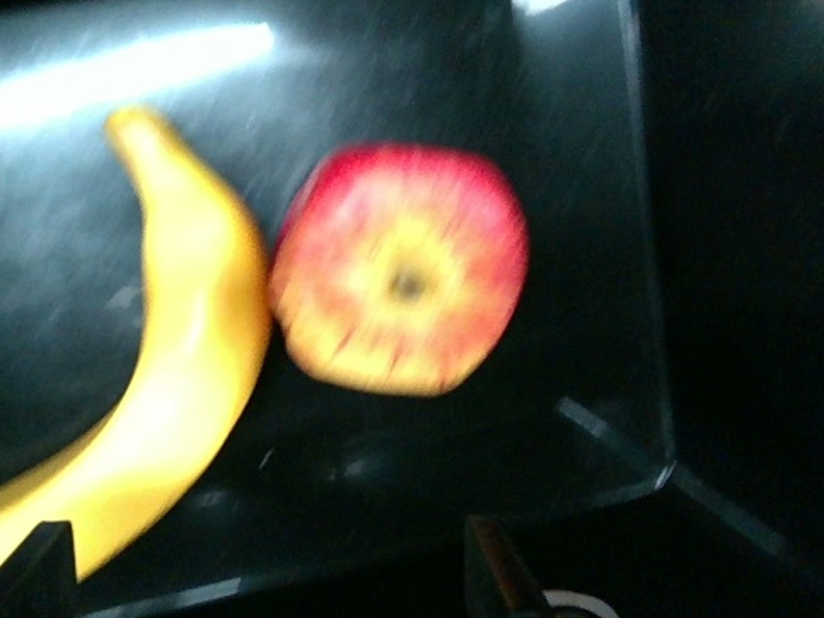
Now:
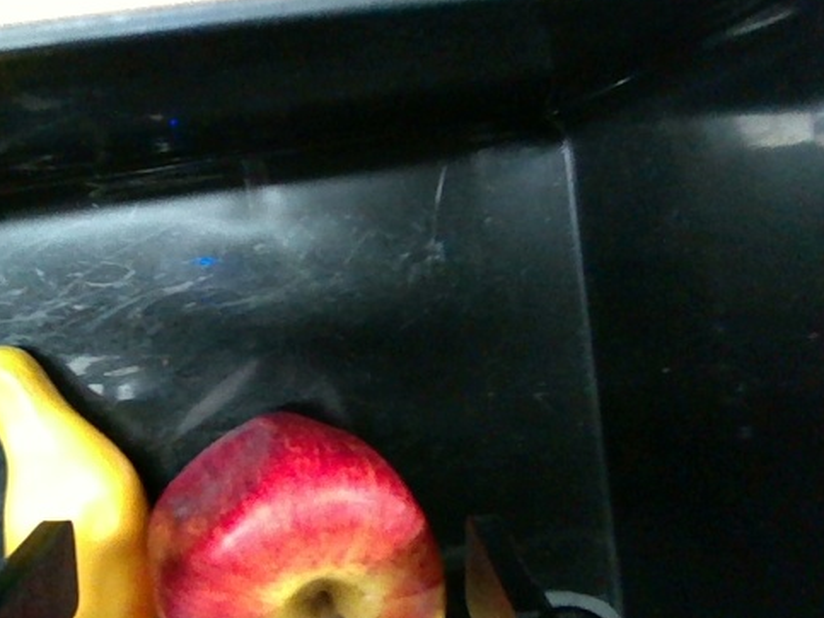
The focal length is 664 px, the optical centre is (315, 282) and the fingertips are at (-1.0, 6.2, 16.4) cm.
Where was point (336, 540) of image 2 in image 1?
[434, 215]
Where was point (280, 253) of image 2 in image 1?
[351, 19]
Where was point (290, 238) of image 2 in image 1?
[359, 4]
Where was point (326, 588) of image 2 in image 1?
[415, 280]
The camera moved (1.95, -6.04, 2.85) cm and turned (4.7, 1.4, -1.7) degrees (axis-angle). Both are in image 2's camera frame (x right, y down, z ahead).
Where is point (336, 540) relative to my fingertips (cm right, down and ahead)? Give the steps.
In image 1: (434, 215)
Lens distortion: small
Corrected for the turn = (434, 215) rotated by (-4.7, -1.4, 1.7) degrees = (418, 273)
Parallax in y = 273 − 540 = -267 px
Pixels from centre = 273 − 282 = -9 px
Depth = (focal length × move down − pixels from centre × move ahead) ÷ parallax = (664 × (-6.04) − (-9) × 2.85) ÷ (-267) = (-4010.56 − (-25.65)) ÷ (-267) = -3984.91 ÷ (-267) = 14.9 cm
Right of the camera = (x − centre x) × depth ÷ focal length = (336 − 315) × 14.9 ÷ 664 = 0.5 cm
Down from the camera = (y − centre y) × depth ÷ focal length = (540 − 282) × 14.9 ÷ 664 = 5.8 cm
From the fingertips = (right, down, depth) − fingertips = (0.5, 5.8, 14.9) − (-1.0, 6.2, 16.4) = (1.5, -0.4, -1.5) cm
Would the fingertips close on that exact spot? yes
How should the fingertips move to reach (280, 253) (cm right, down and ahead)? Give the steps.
In image 1: (351, 19)
Lens distortion: small
Corrected for the turn = (351, 19) rotated by (-4.7, -1.4, 1.7) degrees = (341, 81)
Parallax in y = 81 − 253 = -172 px
Pixels from centre = 81 − 282 = -201 px
Depth = (focal length × move down − pixels from centre × move ahead) ÷ parallax = (664 × (-6.04) − (-201) × 2.85) ÷ (-172) = (-4010.56 − (-572.85)) ÷ (-172) = -3437.71 ÷ (-172) = 20.0 cm
Right of the camera = (x − centre x) × depth ÷ focal length = (280 − 315) × 20.0 ÷ 664 = -1.1 cm
Down from the camera = (y − centre y) × depth ÷ focal length = (253 − 282) × 20.0 ÷ 664 = -0.9 cm
From the fingertips = (right, down, depth) − fingertips = (-1.1, -0.9, 20.0) − (-1.0, 6.2, 16.4) = (-0.1, -7.1, 3.6) cm
Would the fingertips close on that exact spot? no
